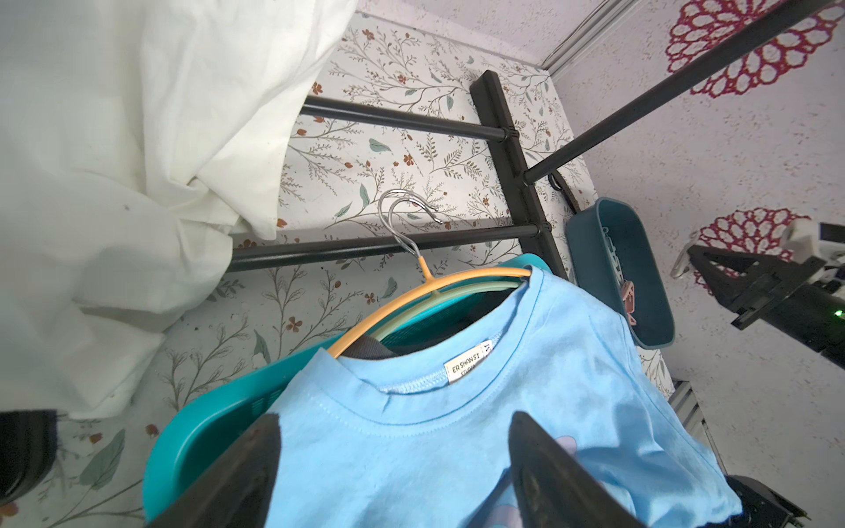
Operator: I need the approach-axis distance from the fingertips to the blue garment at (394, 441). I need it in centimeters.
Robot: 4.8 cm
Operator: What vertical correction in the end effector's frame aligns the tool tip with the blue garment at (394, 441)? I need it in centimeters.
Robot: 7.8 cm down
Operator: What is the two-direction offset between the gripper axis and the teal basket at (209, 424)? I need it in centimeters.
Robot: 9.5 cm left and 4.6 cm down
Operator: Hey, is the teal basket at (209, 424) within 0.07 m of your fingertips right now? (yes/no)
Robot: No
